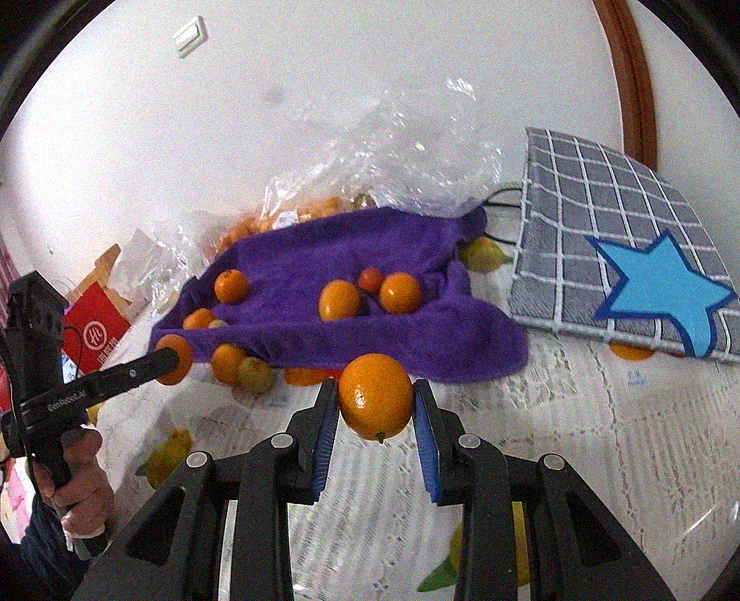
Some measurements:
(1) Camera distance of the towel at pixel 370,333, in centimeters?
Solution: The towel at pixel 370,333 has a depth from the camera of 17.9 cm.
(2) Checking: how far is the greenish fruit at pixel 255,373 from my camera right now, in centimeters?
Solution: The greenish fruit at pixel 255,373 sits 19.6 cm from the camera.
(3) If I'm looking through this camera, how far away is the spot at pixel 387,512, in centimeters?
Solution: From the viewpoint of this photo, the spot at pixel 387,512 is 11.9 cm away.
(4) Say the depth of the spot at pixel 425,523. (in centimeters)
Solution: The distance from the camera to the spot at pixel 425,523 is 10.9 cm.
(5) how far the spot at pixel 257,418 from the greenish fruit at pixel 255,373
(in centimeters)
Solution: The real-world distance between the spot at pixel 257,418 and the greenish fruit at pixel 255,373 is approximately 3.3 cm.
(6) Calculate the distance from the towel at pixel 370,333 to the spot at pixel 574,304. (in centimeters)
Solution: The 3D distance between the towel at pixel 370,333 and the spot at pixel 574,304 comes to 13.9 cm.
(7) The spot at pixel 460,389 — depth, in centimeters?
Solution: The picture puts the spot at pixel 460,389 at a depth of 16.5 cm.
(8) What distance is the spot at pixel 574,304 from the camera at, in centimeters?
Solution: The spot at pixel 574,304 is at a depth of 15.6 cm.
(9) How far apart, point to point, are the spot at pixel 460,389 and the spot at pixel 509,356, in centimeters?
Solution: Measured point to point, the spot at pixel 460,389 and the spot at pixel 509,356 are 3.7 cm apart.
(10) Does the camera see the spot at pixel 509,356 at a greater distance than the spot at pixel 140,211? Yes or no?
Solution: no
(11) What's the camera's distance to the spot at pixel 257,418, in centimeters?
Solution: From the lens, the spot at pixel 257,418 is about 18.7 cm away.
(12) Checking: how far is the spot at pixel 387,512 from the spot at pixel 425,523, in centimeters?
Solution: Taking depth into account, the spot at pixel 387,512 and the spot at pixel 425,523 are 2.0 cm apart.
